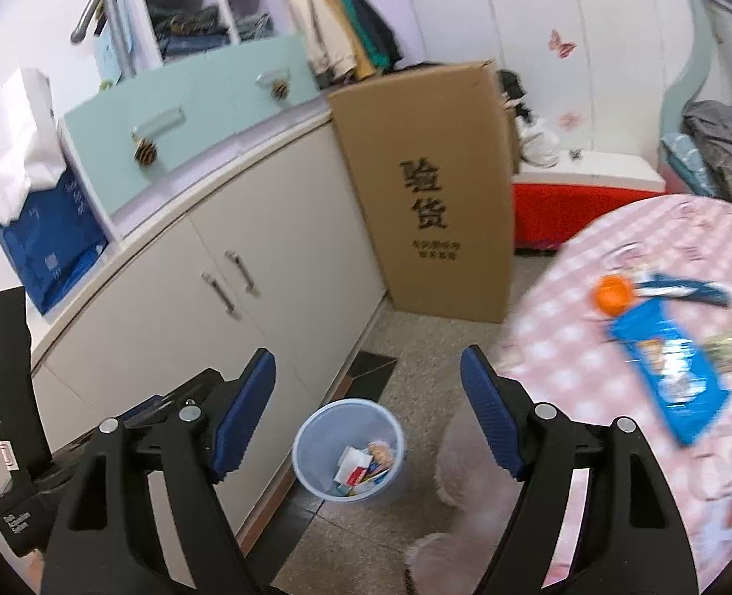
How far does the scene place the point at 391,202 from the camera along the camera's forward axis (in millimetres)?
870

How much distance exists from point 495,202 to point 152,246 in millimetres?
787

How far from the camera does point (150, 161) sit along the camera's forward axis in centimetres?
44.0

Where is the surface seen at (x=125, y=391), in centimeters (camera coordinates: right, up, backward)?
(-41.8, -17.6, -39.7)

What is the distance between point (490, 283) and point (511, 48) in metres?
1.000

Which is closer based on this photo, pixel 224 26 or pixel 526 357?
pixel 526 357

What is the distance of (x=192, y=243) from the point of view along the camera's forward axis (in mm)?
497

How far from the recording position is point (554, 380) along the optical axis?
5.62 inches

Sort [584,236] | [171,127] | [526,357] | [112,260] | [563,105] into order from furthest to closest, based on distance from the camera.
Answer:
[563,105], [171,127], [112,260], [584,236], [526,357]

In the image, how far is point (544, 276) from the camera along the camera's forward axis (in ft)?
0.657

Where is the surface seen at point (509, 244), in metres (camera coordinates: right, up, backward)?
(0.413, 0.146, -0.809)

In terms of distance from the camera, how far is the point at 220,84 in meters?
0.537

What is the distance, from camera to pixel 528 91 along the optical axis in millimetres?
956

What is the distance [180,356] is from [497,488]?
1.853 ft

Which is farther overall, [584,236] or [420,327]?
[420,327]

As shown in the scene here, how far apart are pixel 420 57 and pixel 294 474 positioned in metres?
1.646

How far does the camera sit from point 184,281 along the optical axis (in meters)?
0.493

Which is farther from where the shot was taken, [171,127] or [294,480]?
[294,480]

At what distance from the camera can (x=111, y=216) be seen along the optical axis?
16.74 inches

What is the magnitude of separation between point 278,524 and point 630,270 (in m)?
0.989

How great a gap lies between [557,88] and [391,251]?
3.375 ft

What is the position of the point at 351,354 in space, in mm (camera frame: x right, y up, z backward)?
(-50, -201, -1065)

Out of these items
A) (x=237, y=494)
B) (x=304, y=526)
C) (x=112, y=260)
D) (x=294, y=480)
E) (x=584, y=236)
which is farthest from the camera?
(x=294, y=480)
